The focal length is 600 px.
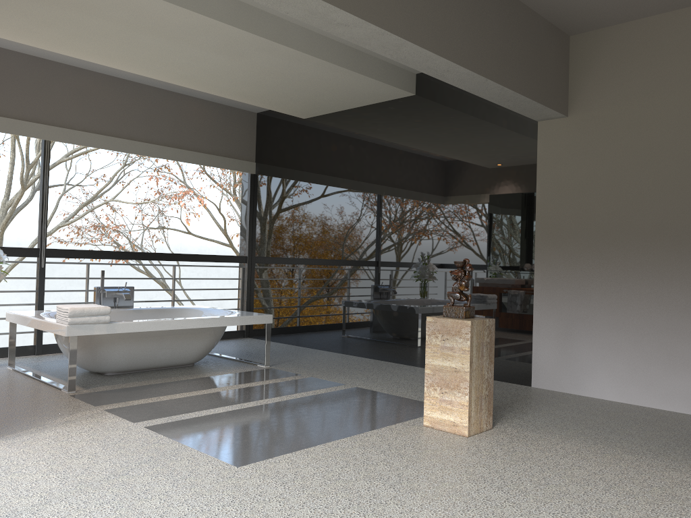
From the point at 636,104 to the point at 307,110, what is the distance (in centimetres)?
356

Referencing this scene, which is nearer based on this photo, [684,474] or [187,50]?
[684,474]

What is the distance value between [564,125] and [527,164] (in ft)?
1.46

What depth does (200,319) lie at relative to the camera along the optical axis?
521 centimetres

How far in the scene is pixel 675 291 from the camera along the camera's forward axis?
4.44m

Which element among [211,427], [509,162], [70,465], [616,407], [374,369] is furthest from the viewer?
[374,369]

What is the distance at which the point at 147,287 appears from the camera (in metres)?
8.38

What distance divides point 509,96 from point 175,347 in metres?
3.52

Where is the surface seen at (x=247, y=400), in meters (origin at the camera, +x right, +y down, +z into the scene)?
(-0.71, 1.07, 4.34)

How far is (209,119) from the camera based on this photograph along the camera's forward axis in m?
7.46

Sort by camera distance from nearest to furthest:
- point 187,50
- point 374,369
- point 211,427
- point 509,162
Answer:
1. point 211,427
2. point 187,50
3. point 509,162
4. point 374,369

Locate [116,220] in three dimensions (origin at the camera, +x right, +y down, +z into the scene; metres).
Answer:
(-3.12, -0.44, 8.16)

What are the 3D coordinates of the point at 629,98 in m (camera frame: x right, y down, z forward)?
(2.23, -1.21, 4.71)

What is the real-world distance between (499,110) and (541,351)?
7.20 feet

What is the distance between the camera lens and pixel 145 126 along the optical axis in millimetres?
6843

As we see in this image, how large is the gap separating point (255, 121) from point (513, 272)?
13.9 feet

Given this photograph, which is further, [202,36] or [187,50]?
[187,50]

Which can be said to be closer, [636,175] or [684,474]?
[684,474]

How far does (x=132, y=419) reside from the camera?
3760mm

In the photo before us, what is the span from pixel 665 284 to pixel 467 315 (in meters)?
1.80

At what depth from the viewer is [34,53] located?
19.4ft

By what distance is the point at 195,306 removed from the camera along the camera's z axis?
6519 mm

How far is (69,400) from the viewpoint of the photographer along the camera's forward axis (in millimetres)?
4201
